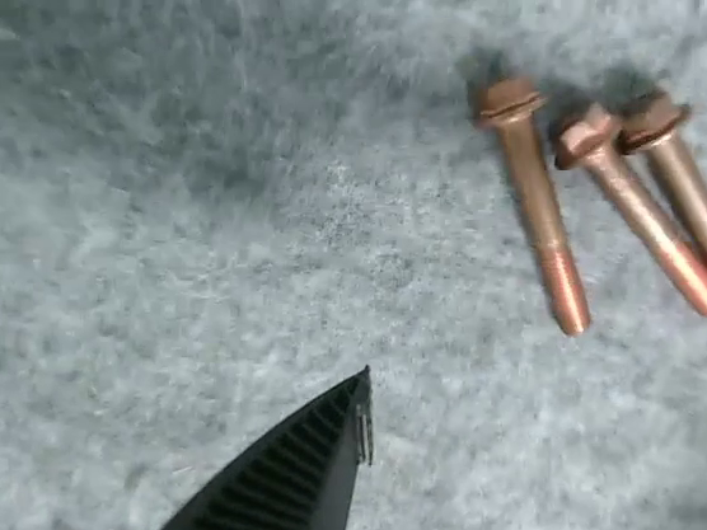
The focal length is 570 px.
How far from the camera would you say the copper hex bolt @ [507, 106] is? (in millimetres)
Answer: Roughly 149 millimeters from the viewpoint.
